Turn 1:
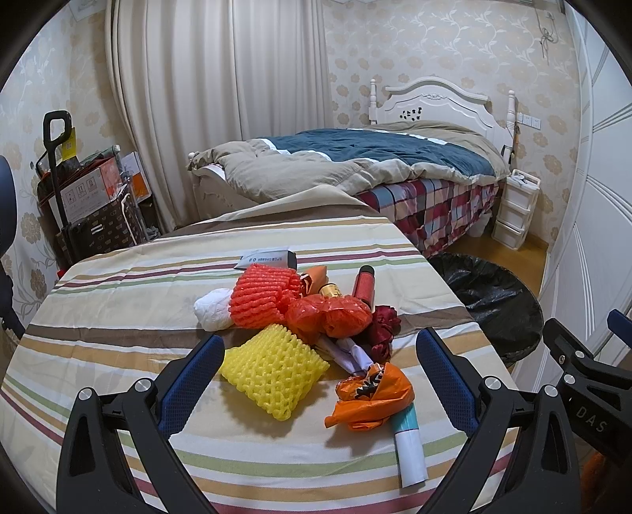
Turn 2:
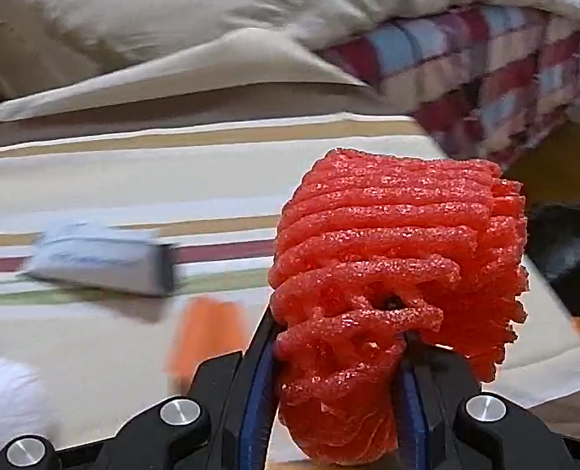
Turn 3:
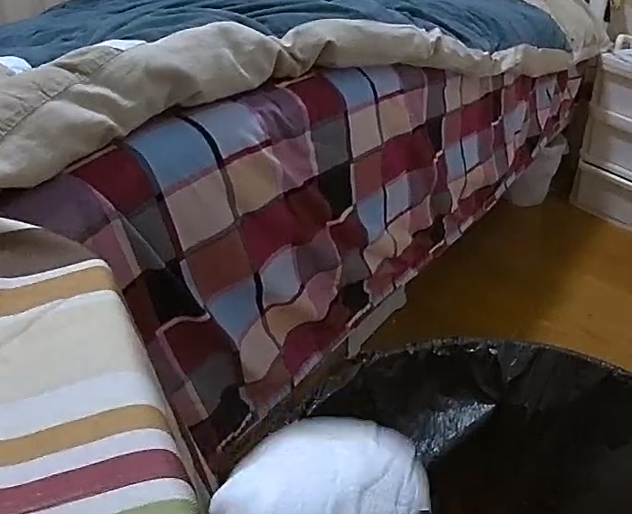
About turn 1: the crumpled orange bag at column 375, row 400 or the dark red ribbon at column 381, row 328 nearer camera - the crumpled orange bag
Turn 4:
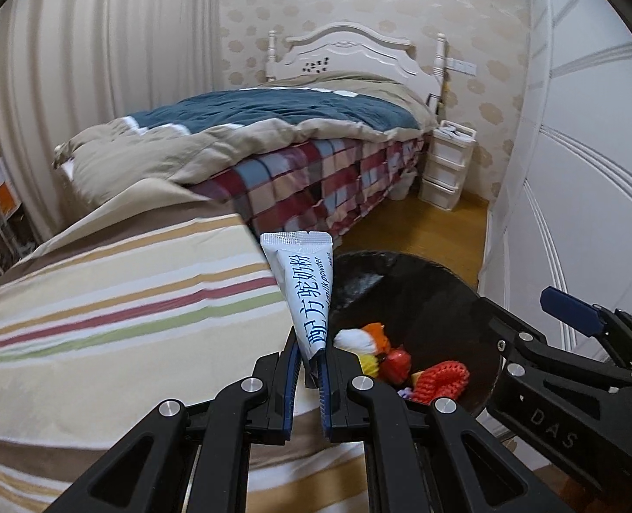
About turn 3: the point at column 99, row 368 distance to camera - 18.4 cm
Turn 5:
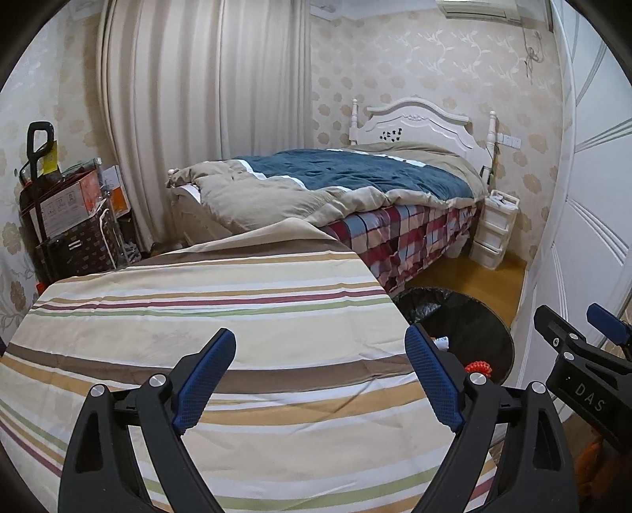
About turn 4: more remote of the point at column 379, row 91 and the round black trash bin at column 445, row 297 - the point at column 379, row 91
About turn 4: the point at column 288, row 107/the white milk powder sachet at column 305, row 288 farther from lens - the point at column 288, row 107
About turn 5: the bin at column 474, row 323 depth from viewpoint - 42.0 cm
